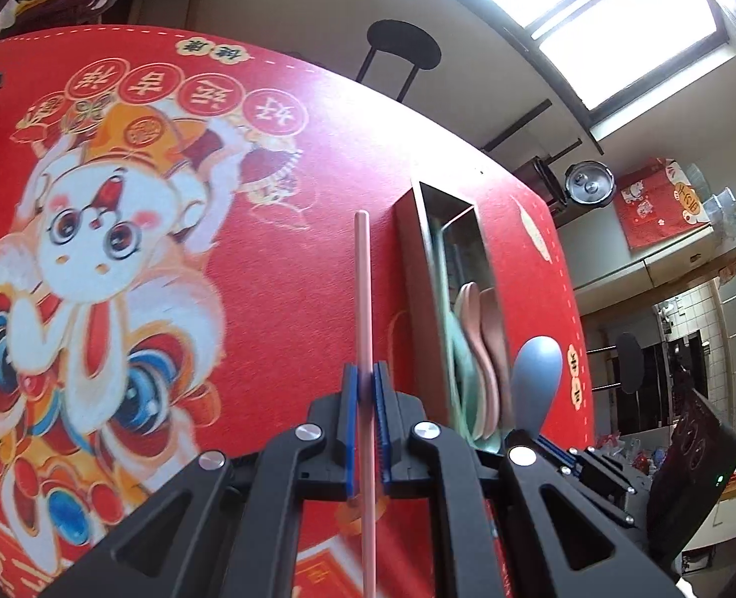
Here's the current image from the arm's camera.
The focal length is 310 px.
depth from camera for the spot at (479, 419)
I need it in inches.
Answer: Roughly 10 inches.
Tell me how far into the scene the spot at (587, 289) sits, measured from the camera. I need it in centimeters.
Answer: Its depth is about 146 centimeters.
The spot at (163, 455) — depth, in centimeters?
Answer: I'd estimate 13 centimeters.
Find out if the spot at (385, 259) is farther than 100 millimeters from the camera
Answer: yep
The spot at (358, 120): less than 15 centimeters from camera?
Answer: nope
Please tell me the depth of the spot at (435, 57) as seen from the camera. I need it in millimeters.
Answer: Its depth is about 679 millimeters.
